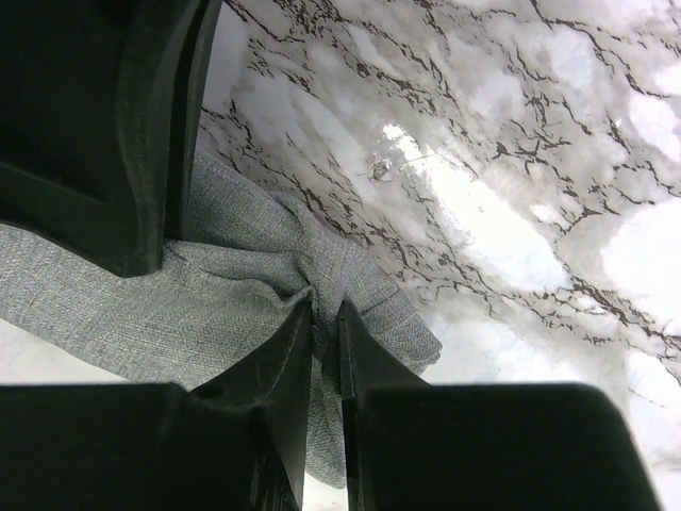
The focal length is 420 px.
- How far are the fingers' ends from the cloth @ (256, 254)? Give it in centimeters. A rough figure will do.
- ~3 centimeters
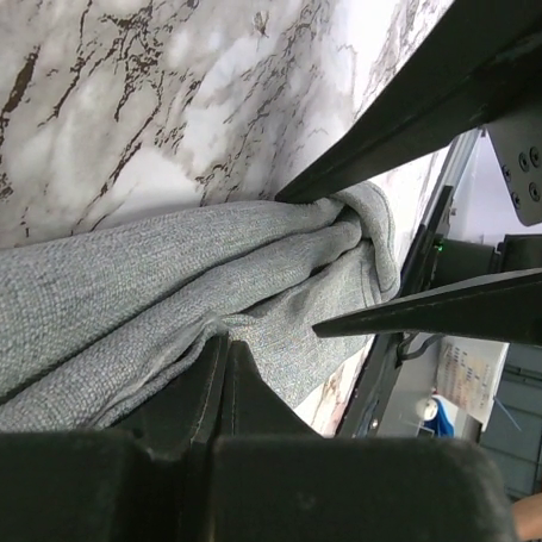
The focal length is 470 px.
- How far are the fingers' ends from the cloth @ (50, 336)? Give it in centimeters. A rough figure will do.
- ~7 centimeters
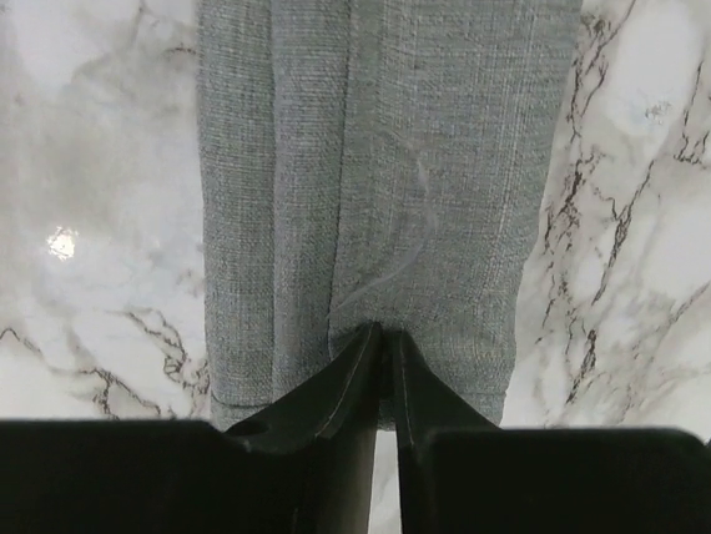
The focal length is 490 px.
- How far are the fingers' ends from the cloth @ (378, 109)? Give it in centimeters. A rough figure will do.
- ~7 centimeters
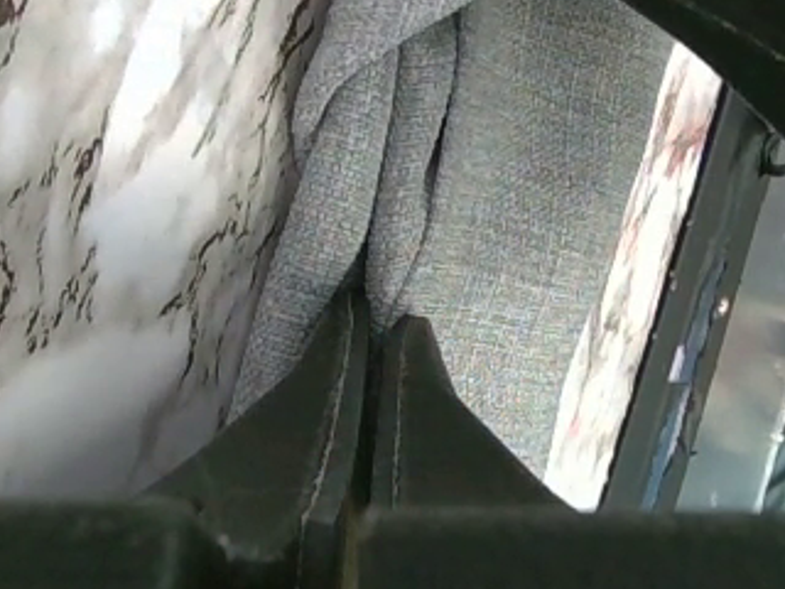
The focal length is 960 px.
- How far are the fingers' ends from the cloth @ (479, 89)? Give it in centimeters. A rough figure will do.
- ~4 centimeters
